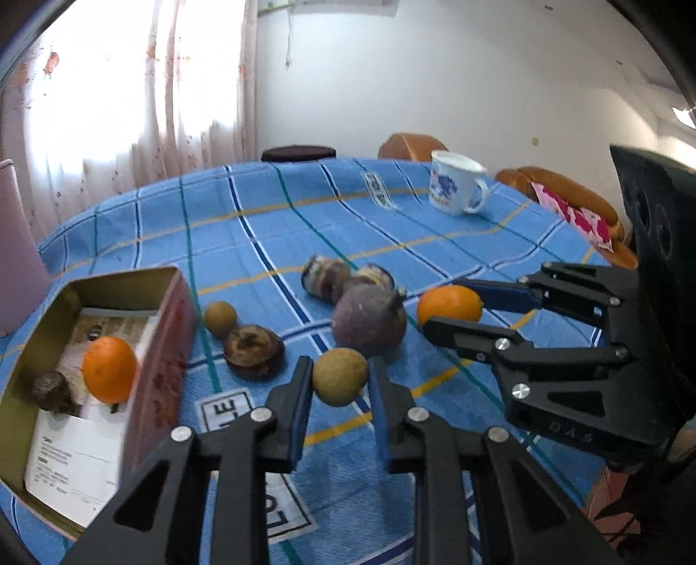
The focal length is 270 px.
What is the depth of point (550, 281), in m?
0.123
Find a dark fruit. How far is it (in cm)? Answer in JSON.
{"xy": [255, 350], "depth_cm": 15.4}
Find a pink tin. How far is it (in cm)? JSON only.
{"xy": [167, 330], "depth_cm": 13.8}
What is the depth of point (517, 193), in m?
0.419
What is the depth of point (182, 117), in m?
1.073
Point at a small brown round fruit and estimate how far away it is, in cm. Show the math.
Location: (340, 376)
Edge pixels: (340, 347), (340, 407)
Span in the image = 407 - 347 = 60 px
Actual span ≈ 2.5 cm
Distance = focal length * actual span / span in the image = 270 * 2.5 / 60 = 11.2 cm
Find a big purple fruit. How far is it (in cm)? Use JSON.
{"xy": [369, 320], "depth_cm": 15.4}
